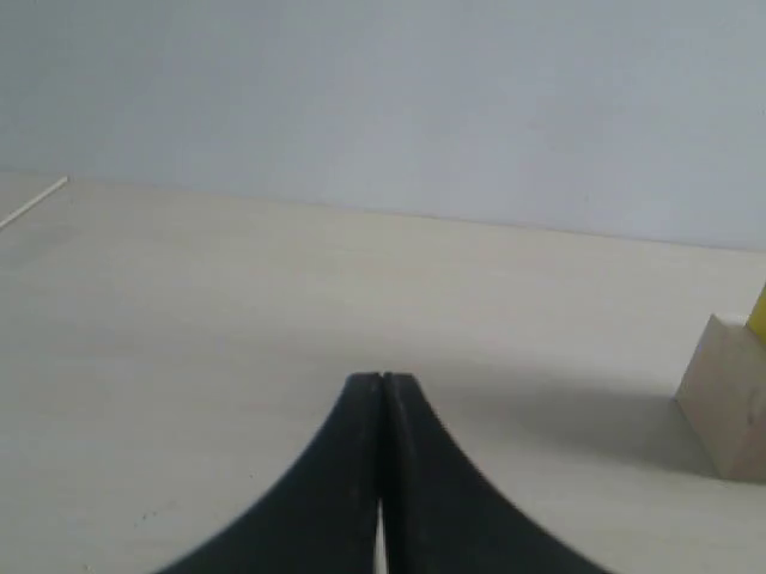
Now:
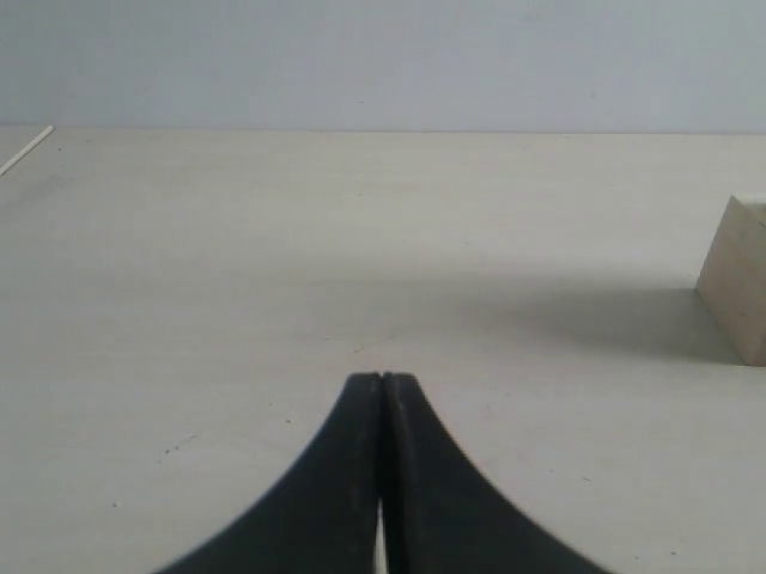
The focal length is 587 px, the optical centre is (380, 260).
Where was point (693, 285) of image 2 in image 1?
[673, 395]
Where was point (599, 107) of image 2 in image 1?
[590, 211]
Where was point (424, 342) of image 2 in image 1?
hidden
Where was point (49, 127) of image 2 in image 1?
[64, 178]
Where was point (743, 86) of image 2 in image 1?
[726, 206]
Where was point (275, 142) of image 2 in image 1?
[281, 214]
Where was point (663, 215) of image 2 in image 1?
[647, 322]
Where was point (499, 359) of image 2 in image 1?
[484, 453]
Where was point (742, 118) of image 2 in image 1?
[724, 235]
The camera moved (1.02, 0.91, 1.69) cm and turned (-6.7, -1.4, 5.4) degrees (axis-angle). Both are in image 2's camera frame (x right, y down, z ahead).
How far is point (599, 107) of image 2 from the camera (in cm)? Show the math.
Match in image 1: (590, 211)
Lens distortion: small
With the camera's turn undone = (590, 211) rotated by (6.7, 1.4, -5.4) degrees = (601, 119)
Disparity in y = 119 - 107 = 12 px
Pixels from centre = 119 - 260 = -141 px
Depth = (focal length × move down - pixels from centre × move ahead) / disparity = (587 × 0.91 - (-141) × 1.69) / 12 = (534.17 - (-238.29)) / 12 = 772.46 / 12 = 64.4 cm
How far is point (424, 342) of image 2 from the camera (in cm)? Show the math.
Match in image 1: hidden, so can't triangulate
Estimated depth ≈ 38.0 cm
